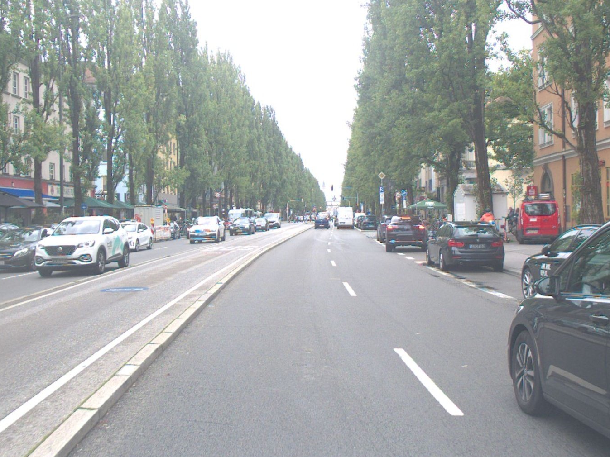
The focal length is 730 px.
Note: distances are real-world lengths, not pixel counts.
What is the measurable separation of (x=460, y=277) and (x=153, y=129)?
2277 inches

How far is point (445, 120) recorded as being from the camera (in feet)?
126

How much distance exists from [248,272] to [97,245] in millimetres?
4860

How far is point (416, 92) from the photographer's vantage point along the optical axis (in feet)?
140

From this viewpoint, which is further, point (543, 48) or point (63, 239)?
point (543, 48)

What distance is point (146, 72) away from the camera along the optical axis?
65.3 m

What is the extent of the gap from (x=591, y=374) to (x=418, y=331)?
5249mm

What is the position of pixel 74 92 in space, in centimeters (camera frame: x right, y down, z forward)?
(-1674, -946, 5254)

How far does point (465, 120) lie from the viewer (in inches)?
1549

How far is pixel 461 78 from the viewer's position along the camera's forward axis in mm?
38050

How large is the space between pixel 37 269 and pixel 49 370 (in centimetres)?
1829

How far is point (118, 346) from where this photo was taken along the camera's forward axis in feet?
26.9

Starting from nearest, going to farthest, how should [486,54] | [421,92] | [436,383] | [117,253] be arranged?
[436,383], [117,253], [486,54], [421,92]

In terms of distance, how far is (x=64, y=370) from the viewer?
694 cm

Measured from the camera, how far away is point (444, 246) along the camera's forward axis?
2202cm

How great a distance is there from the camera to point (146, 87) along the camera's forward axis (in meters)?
66.2

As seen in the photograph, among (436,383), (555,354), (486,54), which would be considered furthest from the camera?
(486,54)

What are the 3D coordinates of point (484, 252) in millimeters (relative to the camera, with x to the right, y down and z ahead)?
(5130, 645, 21152)

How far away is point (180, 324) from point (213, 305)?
9.04 ft

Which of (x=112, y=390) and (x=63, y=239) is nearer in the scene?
(x=112, y=390)

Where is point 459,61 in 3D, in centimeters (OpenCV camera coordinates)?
(902, -933, 4293)

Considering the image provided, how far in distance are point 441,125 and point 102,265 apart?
22.6 metres

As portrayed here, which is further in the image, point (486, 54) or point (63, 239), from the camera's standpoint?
point (486, 54)
